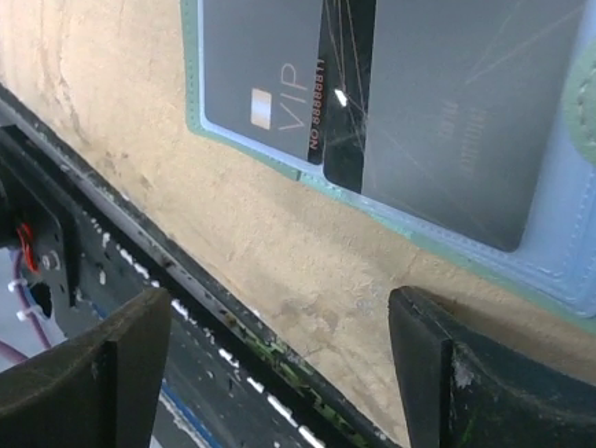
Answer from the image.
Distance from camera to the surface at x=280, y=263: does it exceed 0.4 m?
no
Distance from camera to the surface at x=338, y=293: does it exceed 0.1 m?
yes
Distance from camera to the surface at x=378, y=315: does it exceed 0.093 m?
yes
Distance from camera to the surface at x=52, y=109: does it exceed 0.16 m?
yes
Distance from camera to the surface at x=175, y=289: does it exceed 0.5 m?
no
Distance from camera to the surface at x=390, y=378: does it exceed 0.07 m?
yes
